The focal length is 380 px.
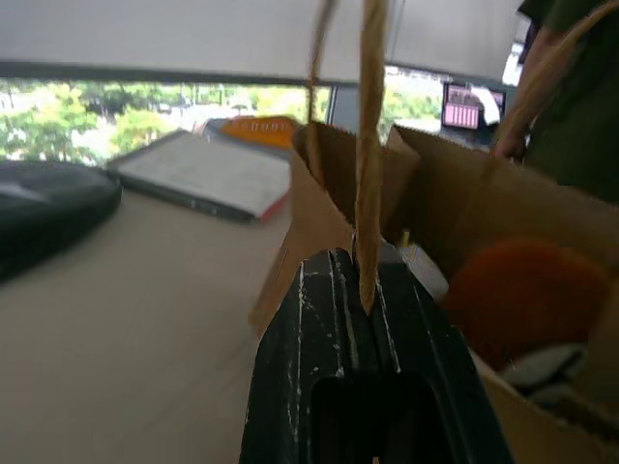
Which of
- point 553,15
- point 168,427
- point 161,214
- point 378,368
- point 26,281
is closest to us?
point 378,368

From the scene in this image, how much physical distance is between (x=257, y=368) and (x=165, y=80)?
0.77 m

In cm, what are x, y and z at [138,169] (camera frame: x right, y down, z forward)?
(-20.9, -7.6, 46.6)

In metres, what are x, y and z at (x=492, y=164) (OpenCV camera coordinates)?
(0.127, -0.047, 0.263)

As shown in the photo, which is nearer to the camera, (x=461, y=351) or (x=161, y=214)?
(x=461, y=351)

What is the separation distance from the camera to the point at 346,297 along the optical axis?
2.68 inches

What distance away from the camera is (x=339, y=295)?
0.224ft

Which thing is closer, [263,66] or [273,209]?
[273,209]

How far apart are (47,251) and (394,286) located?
34.6 cm

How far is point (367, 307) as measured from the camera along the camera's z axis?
67 millimetres

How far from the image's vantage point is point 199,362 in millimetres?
243

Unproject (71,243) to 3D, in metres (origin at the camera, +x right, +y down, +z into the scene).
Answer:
(-0.216, 0.010, 0.344)

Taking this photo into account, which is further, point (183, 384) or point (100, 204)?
point (100, 204)

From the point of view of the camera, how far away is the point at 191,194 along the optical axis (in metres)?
0.44

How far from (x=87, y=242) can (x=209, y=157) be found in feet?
0.70

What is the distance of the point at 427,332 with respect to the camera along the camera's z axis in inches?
2.42

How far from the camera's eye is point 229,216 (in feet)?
1.43

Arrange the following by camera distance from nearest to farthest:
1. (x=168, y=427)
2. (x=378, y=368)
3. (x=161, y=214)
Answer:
(x=378, y=368) < (x=168, y=427) < (x=161, y=214)

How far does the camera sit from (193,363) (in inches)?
9.46

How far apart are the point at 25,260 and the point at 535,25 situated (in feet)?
3.26

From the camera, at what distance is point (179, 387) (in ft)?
0.73

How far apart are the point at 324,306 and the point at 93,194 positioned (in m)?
0.39

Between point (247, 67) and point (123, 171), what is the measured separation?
52.9 centimetres
